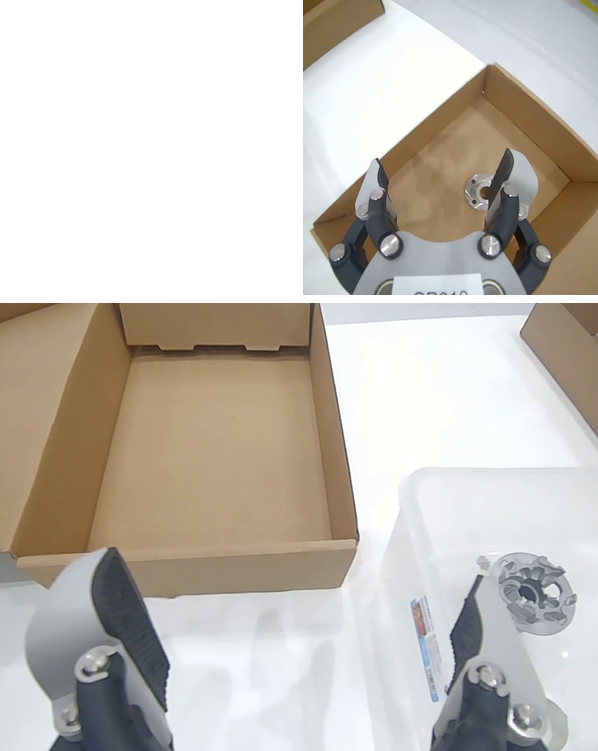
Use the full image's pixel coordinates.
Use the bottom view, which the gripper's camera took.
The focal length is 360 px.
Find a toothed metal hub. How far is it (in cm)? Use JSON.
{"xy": [529, 600], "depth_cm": 23.1}
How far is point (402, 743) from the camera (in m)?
0.236
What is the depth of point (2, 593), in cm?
28.3
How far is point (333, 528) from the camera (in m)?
0.294
